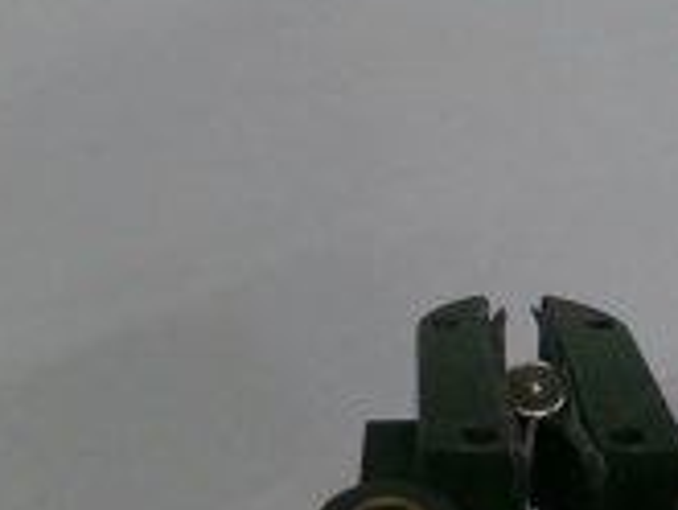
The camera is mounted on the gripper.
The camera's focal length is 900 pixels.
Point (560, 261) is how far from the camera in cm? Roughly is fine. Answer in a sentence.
In camera coordinates, point (560, 261) has a depth of 16 centimeters.
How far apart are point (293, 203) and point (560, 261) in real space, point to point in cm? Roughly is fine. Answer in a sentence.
Point (293, 203) and point (560, 261) sit about 5 centimeters from each other.
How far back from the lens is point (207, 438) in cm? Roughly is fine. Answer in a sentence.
Measured from the camera, point (207, 438) is 15 centimeters away.
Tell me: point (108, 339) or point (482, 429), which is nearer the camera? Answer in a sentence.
Checking point (108, 339) against point (482, 429), the one with less depth is point (482, 429).
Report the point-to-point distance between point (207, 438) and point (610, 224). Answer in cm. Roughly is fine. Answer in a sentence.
In the real scene, point (207, 438) and point (610, 224) are separated by 8 centimeters, point to point.
